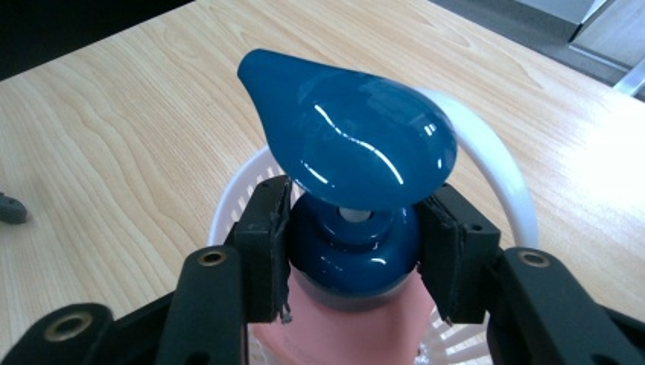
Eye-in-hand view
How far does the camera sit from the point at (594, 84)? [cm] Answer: 30.8 centimetres.
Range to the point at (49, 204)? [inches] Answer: 10.1 inches.
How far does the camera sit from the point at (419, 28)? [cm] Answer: 36.8 centimetres.
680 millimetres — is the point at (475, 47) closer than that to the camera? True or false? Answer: True.
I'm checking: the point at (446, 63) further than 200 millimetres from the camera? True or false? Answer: True.
